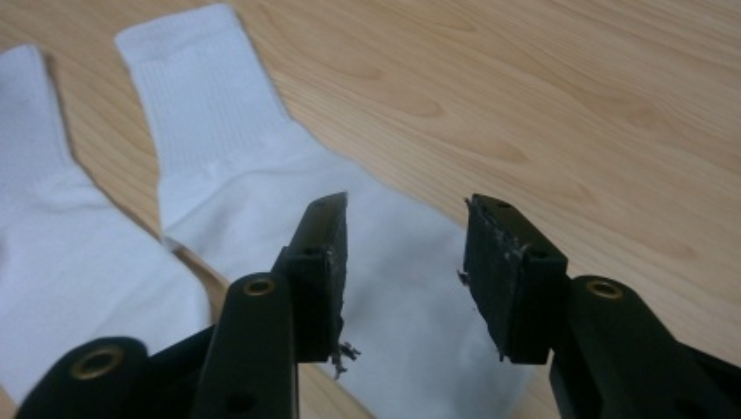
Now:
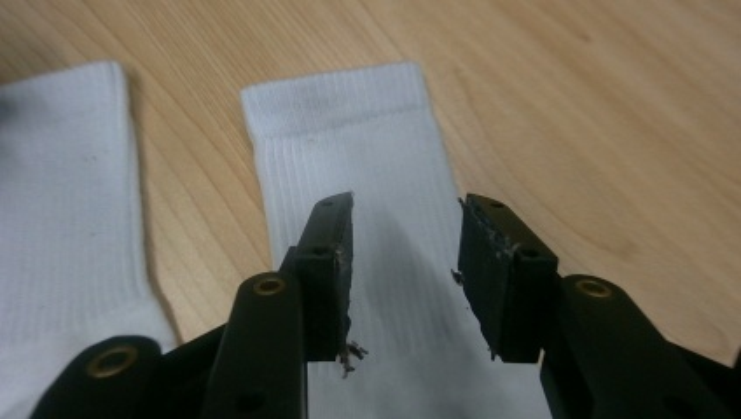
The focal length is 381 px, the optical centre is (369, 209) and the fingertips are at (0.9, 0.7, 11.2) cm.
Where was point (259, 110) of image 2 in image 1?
[127, 46]
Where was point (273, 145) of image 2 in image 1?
[142, 67]
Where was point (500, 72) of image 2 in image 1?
out of view
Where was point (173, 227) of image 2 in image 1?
[87, 131]
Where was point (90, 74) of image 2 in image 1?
[16, 54]
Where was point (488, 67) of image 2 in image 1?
out of view
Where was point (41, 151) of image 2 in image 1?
out of view
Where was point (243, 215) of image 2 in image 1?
[131, 112]
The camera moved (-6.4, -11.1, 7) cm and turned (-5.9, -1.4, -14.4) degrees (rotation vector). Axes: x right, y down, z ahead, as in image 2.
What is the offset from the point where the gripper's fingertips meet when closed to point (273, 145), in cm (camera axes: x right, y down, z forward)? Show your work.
Same point in image 1: (142, 67)
Lens distortion: small
Without the rotation = (142, 67) rotated by (5.9, 1.4, 14.4) degrees = (192, -31)
Parallax in y = -31 - 145 = -176 px
Pixels from centre = -31 - 209 = -240 px
Depth = (focal length * move down - pixels from centre * move ahead) / parallax = (381 * (-11.1) - (-240) * 7) / (-176) = (-4229.1 - (-1680)) / (-176) = -2549.1 / (-176) = 14.5 cm
Right of the camera = (x - centre x) * depth / focal length = (273 - 369) * 14.5 / 381 = -3.7 cm
Down from the camera = (y - centre y) * depth / focal length = (145 - 209) * 14.5 / 381 = -2.4 cm
From the fingertips = (right, down, depth) - fingertips = (-3.7, -2.4, 14.5) - (0.9, 0.7, 11.2) = (-4.6, -3.1, 3.3) cm
Between the fingers? no
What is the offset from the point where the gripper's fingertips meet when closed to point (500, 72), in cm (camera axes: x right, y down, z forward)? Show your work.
Same point in image 1: out of view, so can't triangulate
Estimated depth: about 16.1 cm
Right of the camera = (x - centre x) * depth / focal length = (500 - 369) * 16.1 / 381 = 5.5 cm
Down from the camera = (y - centre y) * depth / focal length = (72 - 209) * 16.1 / 381 = -5.8 cm
From the fingertips = (right, down, depth) - fingertips = (5.5, -5.8, 16.1) - (0.9, 0.7, 11.2) = (4.6, -6.5, 4.9) cm
Between the fingers? no
